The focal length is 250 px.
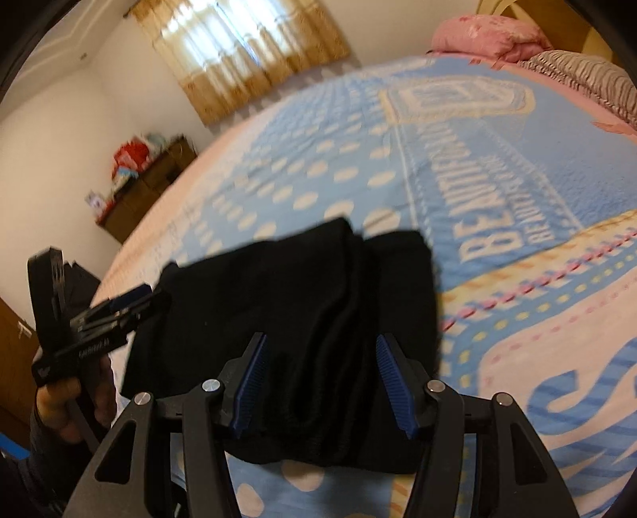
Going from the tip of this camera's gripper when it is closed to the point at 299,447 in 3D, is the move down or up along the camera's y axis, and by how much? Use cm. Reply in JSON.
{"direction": "down", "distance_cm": 5.0}

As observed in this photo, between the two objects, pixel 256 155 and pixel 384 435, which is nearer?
pixel 384 435

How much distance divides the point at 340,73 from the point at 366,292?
2285mm

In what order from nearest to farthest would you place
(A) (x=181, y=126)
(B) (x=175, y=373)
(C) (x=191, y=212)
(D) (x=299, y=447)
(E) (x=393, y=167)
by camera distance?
(D) (x=299, y=447) → (B) (x=175, y=373) → (E) (x=393, y=167) → (C) (x=191, y=212) → (A) (x=181, y=126)

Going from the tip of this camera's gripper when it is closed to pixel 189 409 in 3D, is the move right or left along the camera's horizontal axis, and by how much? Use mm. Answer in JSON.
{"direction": "left", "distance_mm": 40}

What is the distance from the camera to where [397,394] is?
0.08 metres

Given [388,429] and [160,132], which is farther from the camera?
[160,132]

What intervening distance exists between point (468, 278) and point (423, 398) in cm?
9.2

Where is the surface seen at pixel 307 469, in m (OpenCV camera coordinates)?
(-0.008, 0.117, 0.113)

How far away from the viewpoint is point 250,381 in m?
0.08

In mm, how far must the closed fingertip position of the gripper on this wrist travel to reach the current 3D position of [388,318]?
38

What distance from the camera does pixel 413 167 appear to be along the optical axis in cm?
22.1

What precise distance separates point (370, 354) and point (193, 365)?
135mm

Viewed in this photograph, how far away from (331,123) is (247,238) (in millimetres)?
312

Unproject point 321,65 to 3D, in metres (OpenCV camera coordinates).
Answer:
(0.003, -1.805, 1.545)

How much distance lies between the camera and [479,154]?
188 mm

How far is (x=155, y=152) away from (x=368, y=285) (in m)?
2.83

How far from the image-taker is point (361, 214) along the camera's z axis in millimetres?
211

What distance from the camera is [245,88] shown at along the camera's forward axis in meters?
1.68

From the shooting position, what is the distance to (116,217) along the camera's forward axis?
154.9cm

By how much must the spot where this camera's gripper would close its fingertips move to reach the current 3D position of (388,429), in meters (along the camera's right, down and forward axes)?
(0.031, 0.038, -0.032)

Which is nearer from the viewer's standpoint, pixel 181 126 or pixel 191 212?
pixel 191 212

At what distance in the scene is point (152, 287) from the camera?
343 millimetres

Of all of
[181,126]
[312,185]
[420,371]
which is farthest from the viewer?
[181,126]

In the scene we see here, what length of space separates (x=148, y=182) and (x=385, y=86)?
2134 mm

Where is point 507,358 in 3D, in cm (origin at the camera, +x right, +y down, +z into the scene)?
(9.4, 4.2, 9.2)

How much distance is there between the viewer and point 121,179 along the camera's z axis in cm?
159.5
